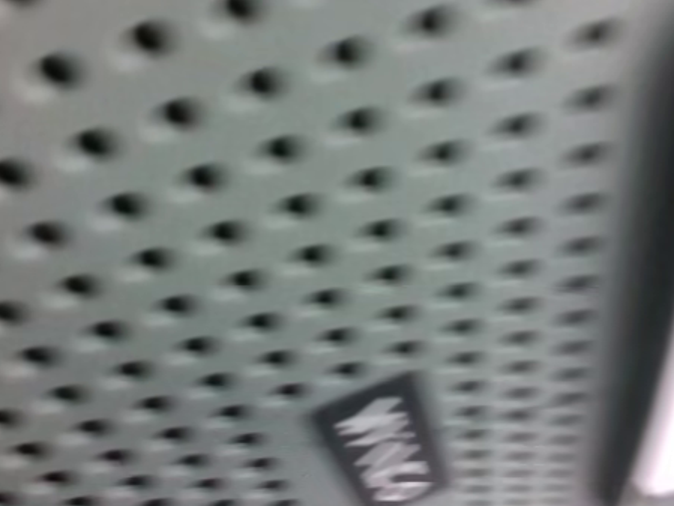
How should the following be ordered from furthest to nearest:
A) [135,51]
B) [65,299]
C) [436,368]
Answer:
1. [436,368]
2. [65,299]
3. [135,51]

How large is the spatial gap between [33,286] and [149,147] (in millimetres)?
28

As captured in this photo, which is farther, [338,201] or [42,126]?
[338,201]

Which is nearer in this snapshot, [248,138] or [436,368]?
[248,138]

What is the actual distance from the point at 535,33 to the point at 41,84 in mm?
62

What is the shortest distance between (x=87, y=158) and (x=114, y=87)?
1.1 centimetres

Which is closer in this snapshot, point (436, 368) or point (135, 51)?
point (135, 51)

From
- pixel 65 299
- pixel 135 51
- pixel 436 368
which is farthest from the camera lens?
pixel 436 368

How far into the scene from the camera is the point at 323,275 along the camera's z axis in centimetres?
14.4

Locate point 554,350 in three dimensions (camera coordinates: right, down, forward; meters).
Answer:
(0.044, 0.020, 0.186)

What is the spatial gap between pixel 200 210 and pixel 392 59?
33 millimetres

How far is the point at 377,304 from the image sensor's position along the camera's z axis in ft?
0.504

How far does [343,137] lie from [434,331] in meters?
0.054

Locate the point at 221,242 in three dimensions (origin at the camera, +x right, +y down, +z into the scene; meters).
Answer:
(-0.017, -0.002, 0.131)

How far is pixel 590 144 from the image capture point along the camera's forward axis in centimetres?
13.9

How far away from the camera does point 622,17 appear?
12.2 cm

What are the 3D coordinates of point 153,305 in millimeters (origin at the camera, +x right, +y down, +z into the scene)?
(-28, 8, 138)

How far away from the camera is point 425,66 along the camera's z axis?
118 mm

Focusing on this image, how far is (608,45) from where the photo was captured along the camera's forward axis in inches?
4.92

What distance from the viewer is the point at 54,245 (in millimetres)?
122

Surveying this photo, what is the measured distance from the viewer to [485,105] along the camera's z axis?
0.415 feet

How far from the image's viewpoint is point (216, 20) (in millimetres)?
105
